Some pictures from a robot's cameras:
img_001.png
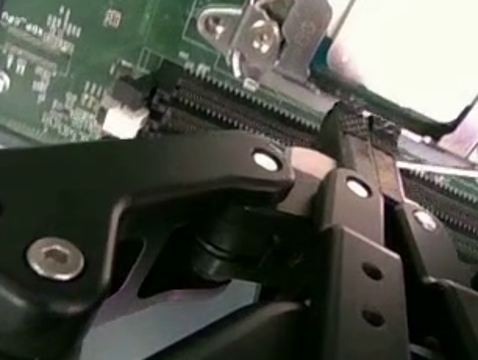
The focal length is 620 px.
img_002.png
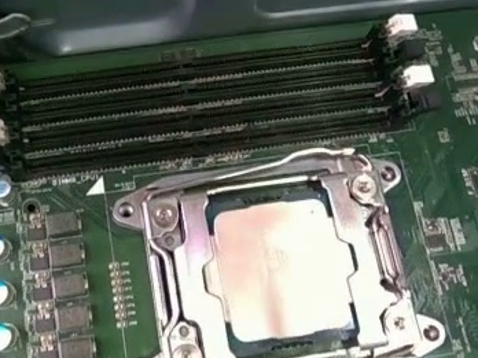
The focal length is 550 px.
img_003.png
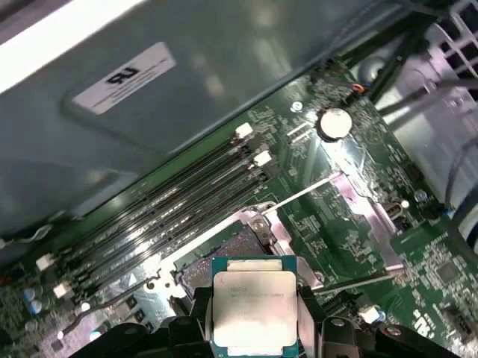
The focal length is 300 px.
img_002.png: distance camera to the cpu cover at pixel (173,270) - 17.7 cm
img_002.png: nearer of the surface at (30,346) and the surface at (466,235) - The surface at (30,346)
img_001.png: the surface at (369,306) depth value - 8.2 cm
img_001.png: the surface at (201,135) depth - 11.0 cm
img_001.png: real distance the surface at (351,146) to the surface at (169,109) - 5.8 cm
